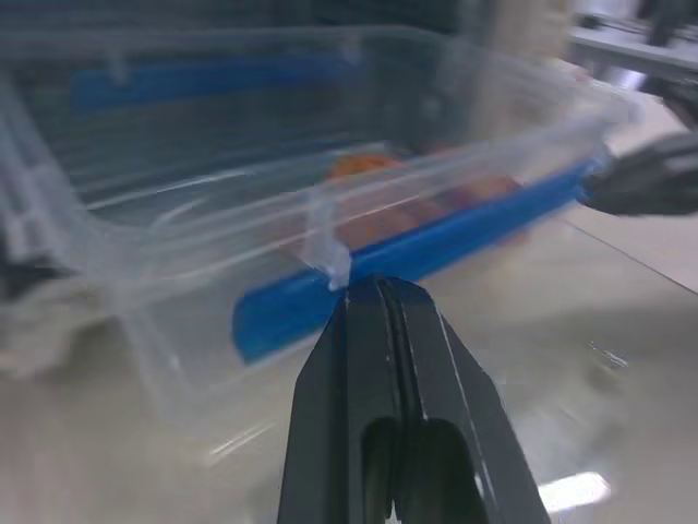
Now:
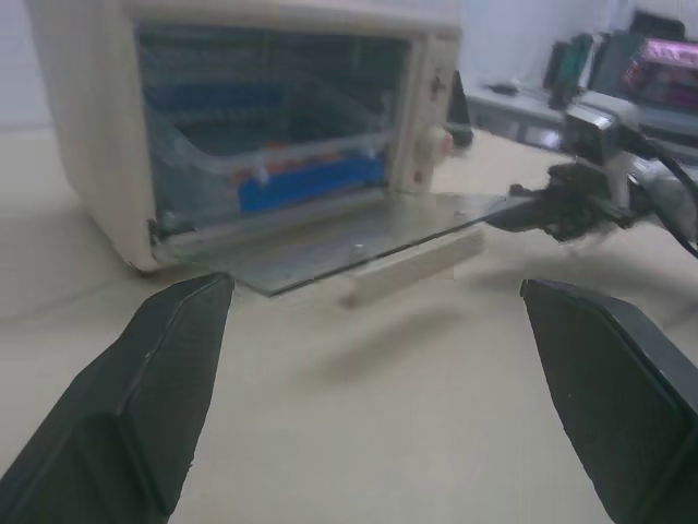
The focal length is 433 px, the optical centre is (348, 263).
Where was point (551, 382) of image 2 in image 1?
on the gripper
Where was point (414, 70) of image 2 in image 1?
out of view
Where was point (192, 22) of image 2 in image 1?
out of view
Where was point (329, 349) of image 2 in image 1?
out of view
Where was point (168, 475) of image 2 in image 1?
on the gripper
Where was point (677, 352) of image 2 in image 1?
on the gripper
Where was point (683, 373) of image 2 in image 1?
on the gripper
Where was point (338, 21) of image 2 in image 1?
out of view
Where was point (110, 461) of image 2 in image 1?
on the gripper
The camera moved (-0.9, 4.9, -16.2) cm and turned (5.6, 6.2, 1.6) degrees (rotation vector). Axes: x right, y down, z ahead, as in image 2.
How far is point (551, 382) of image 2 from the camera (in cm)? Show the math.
Match in image 1: it moves with the camera, so can't triangulate
Estimated depth ≈ 8.8 cm
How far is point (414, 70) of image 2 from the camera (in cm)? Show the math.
Match in image 1: out of view, so can't triangulate
Estimated depth ≈ 35.6 cm
